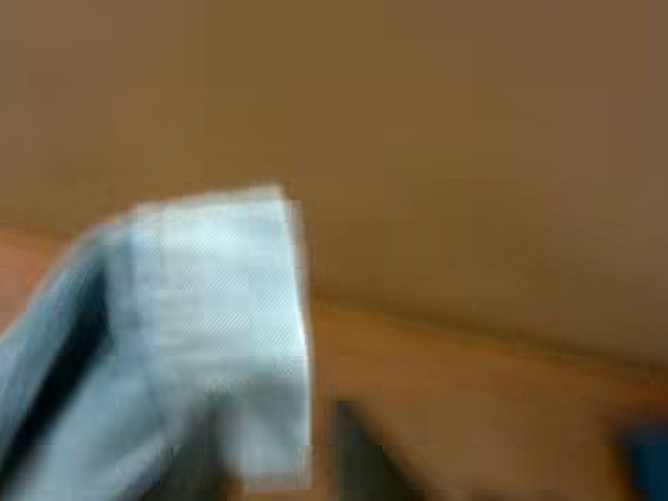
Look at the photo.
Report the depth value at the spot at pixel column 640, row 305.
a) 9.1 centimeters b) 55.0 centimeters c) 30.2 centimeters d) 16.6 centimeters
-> c) 30.2 centimeters
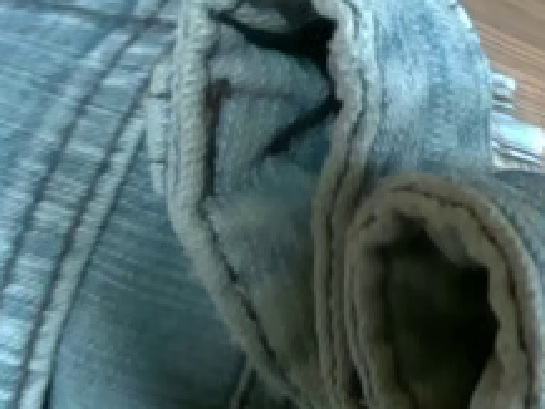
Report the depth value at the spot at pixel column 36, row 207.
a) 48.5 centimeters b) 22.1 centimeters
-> b) 22.1 centimeters
